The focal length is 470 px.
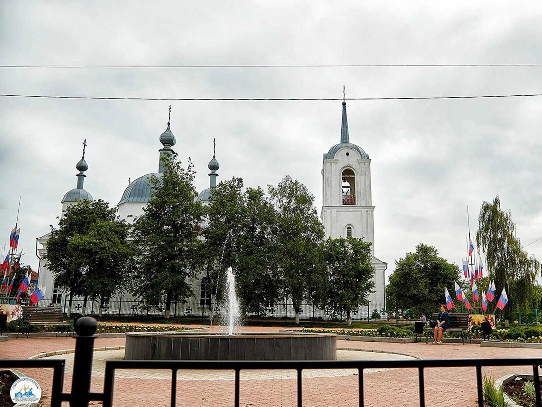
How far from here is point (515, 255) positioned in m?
36.0

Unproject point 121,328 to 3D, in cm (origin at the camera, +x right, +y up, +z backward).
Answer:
(-684, -569, -2172)

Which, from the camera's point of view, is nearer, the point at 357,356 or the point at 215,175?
the point at 357,356

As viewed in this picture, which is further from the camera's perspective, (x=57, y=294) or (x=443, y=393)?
(x=57, y=294)

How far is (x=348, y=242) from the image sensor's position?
36375 mm

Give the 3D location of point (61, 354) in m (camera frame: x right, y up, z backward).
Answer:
(-5.54, -3.98, -12.56)

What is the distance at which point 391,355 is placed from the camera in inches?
529

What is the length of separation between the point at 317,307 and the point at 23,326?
21002 millimetres

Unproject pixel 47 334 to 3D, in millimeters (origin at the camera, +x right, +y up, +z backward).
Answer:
(-8744, -5104, -18562)

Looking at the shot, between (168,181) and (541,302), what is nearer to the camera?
(541,302)

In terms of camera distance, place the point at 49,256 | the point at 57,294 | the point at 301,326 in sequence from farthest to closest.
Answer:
the point at 57,294 → the point at 49,256 → the point at 301,326

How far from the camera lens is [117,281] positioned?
3672 cm

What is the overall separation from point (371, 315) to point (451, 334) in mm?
21354

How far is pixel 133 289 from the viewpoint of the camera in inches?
1443

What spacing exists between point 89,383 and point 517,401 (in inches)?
242

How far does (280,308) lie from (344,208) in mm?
12082

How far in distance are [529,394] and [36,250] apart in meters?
48.6

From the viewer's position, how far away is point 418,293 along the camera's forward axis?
40.4 meters

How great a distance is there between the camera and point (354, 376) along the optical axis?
29.7 ft

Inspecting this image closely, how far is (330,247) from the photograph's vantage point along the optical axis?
35.7 metres

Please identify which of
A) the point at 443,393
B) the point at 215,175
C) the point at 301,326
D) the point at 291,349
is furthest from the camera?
the point at 215,175

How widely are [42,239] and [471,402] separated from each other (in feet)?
166

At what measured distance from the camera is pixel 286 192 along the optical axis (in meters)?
35.6
